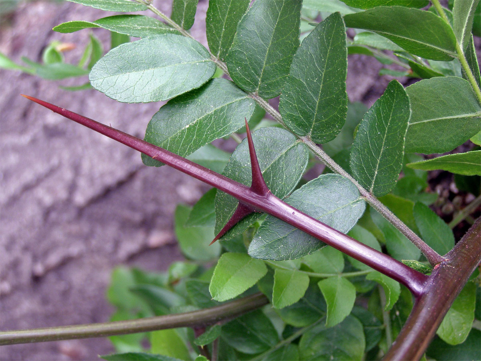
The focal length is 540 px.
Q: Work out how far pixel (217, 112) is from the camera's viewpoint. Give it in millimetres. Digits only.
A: 144
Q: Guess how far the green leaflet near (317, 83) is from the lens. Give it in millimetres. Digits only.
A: 136
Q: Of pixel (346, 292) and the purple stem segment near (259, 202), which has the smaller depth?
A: purple stem segment near (259, 202)
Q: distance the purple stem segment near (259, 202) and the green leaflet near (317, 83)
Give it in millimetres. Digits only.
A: 34
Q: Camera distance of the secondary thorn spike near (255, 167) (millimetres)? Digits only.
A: 123
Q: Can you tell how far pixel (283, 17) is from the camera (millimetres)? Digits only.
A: 137
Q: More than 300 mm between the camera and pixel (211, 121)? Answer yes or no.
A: No.
